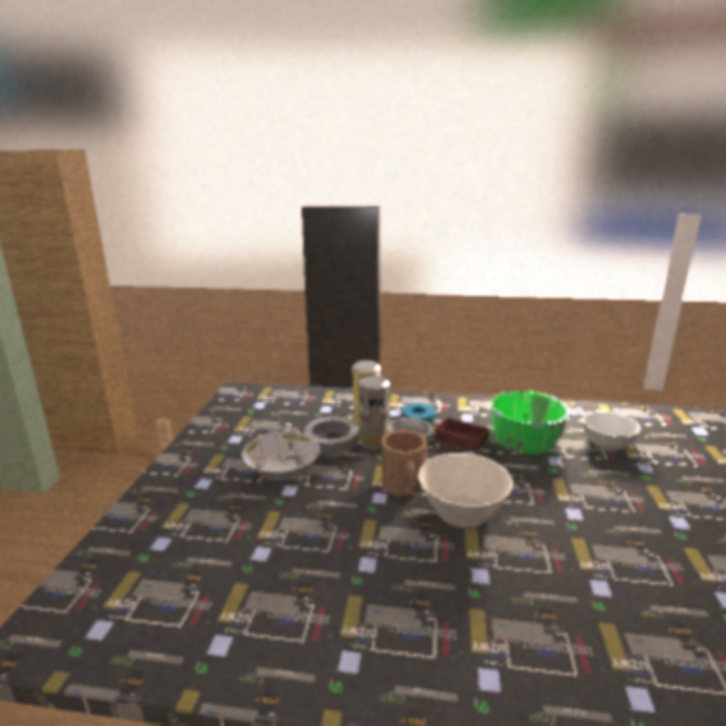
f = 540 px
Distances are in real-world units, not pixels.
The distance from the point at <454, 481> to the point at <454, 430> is 21.0 cm.
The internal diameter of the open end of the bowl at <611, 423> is 9.4 cm.
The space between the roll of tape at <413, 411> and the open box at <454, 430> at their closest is 3.1 cm.
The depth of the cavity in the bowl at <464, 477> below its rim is 6.0 cm.
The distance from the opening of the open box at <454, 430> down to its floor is 2.1 cm.
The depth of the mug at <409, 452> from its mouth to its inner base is 7.9 cm.
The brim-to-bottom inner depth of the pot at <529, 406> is 6.4 cm.
